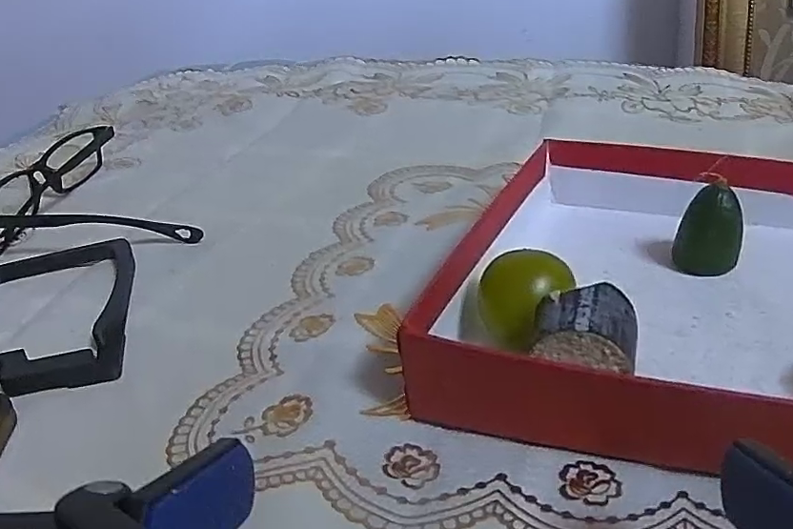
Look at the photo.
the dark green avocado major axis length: 42 millimeters
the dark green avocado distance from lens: 290 millimeters
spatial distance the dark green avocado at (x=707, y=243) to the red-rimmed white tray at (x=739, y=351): 59 millimeters
